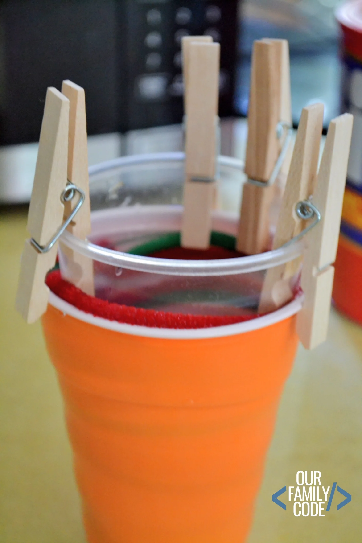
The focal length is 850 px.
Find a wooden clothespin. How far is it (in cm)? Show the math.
Pixel: (50, 203)
Edge pixels: (35, 320), (69, 81)
Size in the image = √((69 - 35)² + (320 - 81)²) = 241 px
Physical size ≈ 8.0 cm
Distance from the camera = focal length · physical size / size in the image = 850 · 8.0 / 241 = 28.2 cm
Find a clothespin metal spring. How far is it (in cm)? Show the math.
Pixel: (63, 198)
Edge pixels: (42, 253), (79, 187)
Size in the image = √((79 - 42)² + (253 - 187)²) = 76 px
Physical size ≈ 2.5 cm
Distance from the camera = focal length · physical size / size in the image = 850 · 2.5 / 76 = 28.0 cm
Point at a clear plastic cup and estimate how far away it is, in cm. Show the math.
Pixel: (157, 227)
Edge pixels: (92, 206), (292, 291)
Size in the image = √((292 - 92)² + (291 - 206)²) = 217 px
Physical size ≈ 9.2 cm
Distance from the camera = focal length · physical size / size in the image = 850 · 9.2 / 217 = 36.0 cm
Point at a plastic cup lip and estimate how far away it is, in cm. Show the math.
Pixel: (181, 332)
Edge pixels: (49, 302), (296, 313)
Size in the image = √((296 - 49)² + (313 - 302)²) = 247 px
Physical size ≈ 8.3 cm
Distance from the camera = focal length · physical size / size in the image = 850 · 8.3 / 247 = 28.6 cm
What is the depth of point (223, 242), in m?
0.383
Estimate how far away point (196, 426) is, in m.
0.303
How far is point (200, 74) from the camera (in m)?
0.335
